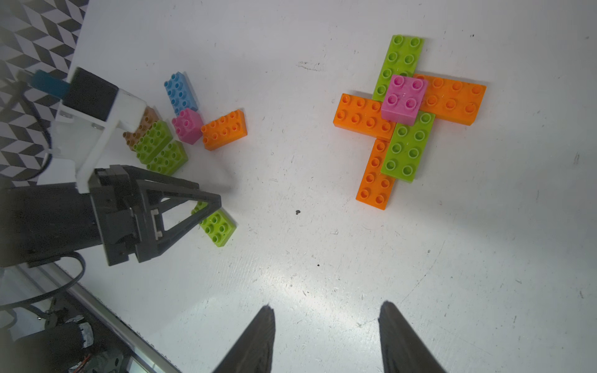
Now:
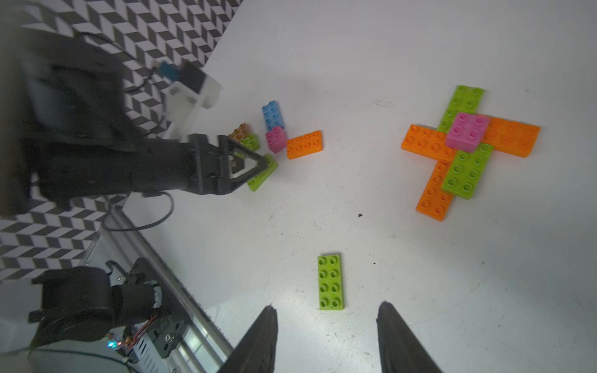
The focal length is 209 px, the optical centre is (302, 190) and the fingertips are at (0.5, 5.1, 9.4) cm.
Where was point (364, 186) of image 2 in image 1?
[298, 177]
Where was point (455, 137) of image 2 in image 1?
[390, 109]
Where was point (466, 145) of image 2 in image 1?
[404, 118]
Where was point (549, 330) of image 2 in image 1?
[492, 314]
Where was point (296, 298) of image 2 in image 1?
[241, 313]
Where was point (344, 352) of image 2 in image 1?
[297, 362]
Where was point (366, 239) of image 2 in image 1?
[307, 239]
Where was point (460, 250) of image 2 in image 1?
[405, 240]
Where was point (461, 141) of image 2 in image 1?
[398, 113]
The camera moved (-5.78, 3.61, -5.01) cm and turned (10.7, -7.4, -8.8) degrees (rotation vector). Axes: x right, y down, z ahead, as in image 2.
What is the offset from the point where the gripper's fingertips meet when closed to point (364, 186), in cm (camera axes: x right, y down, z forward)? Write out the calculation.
Match in image 1: (298, 177)
Lens distortion: small
Corrected for the turn = (298, 177) rotated by (-10.7, 7.4, 8.8) degrees = (324, 218)
Shift in x = 324 - 364 = -40 px
Pixels from centre = 324 - 302 = 22 px
Depth = (focal length × move right - pixels from centre × move ahead) / shift = (209 × (-5.78) - 22 × (-5.01)) / (-40) = (-1208.02 - (-110.22)) / (-40) = -1097.8 / (-40) = 27.4 cm
Right of the camera = (x - centre x) × depth / focal length = (364 - 302) × 27.4 / 209 = 8.1 cm
Down from the camera = (y - centre y) × depth / focal length = (186 - 190) × 27.4 / 209 = -0.5 cm
Offset = (right, down, depth) - fingertips = (8.1, -0.5, 27.4) - (0.5, 5.1, 9.4) = (7.6, -5.6, 18.0) cm
Would the fingertips close on that exact spot? no
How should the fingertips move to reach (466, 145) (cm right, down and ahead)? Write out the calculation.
Match in image 1: (404, 118)
Lens distortion: small
Corrected for the turn = (404, 118) rotated by (-10.7, 7.4, 8.8) degrees = (442, 174)
Shift in y = 174 - 145 = 29 px
Pixels from centre = 174 - 190 = -16 px
Depth = (focal length × move down - pixels from centre × move ahead) / shift = (209 × 3.61 - (-16) × (-5.01)) / 29 = (754.49 - 80.16) / 29 = 674.33 / 29 = 23.3 cm
Right of the camera ≈ 18.3 cm
Down from the camera ≈ -4.7 cm
Offset = (right, down, depth) - fingertips = (18.3, -4.7, 23.3) - (0.5, 5.1, 9.4) = (17.8, -9.8, 13.9) cm
Would the fingertips close on that exact spot? no
